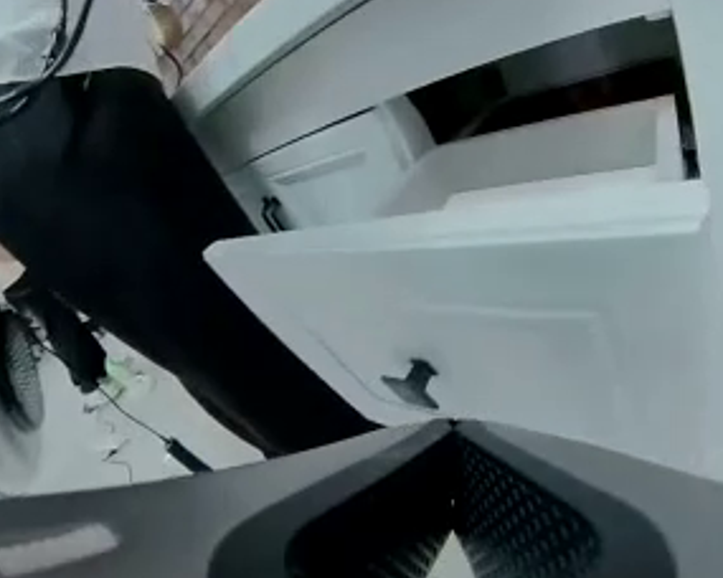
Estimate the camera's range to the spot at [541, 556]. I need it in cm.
7 centimeters
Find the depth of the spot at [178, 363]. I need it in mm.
547 millimeters
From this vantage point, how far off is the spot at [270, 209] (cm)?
65 centimeters
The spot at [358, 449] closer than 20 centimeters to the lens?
yes
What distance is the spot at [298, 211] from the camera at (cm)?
61 centimeters
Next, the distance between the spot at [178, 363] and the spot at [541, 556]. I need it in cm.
56 centimeters
